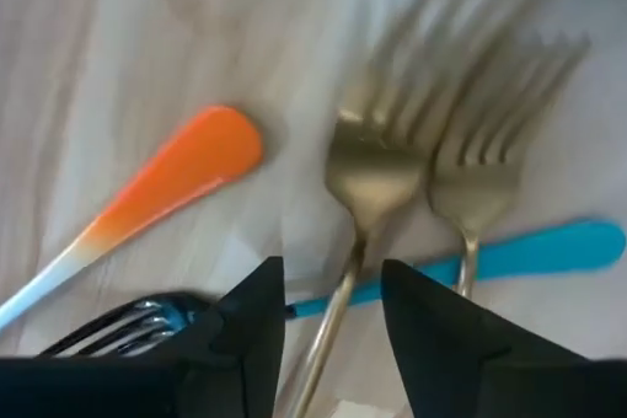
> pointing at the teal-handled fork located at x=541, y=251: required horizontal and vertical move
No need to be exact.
Right: 6 centimeters and up: 0 centimeters
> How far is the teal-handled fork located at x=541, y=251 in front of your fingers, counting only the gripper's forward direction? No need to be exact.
1 centimeter
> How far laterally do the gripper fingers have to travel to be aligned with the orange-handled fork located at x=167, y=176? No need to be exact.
Left: 4 centimeters
